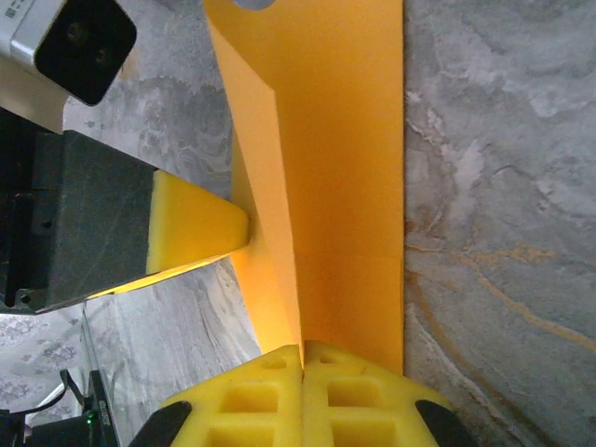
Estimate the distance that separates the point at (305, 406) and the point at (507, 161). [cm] about 5.8cm
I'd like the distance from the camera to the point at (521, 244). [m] about 0.066m
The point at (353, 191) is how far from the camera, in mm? about 93mm
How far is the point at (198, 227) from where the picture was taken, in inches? about 5.0in
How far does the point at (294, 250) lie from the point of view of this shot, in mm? about 105mm
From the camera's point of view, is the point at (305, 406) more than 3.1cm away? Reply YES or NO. YES
